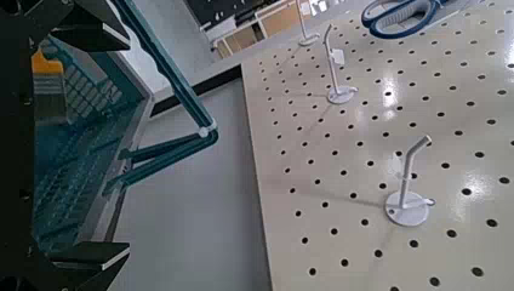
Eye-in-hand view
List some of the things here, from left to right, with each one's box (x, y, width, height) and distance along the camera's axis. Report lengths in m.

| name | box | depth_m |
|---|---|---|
| teal plastic crate | [33, 38, 111, 214] | 0.334 |
| white pegboard | [242, 0, 272, 291] | 0.287 |
| white metal hook | [296, 0, 24, 46] | 0.467 |
| white metal hook | [324, 24, 34, 80] | 0.348 |
| white metal hook | [386, 136, 49, 91] | 0.228 |

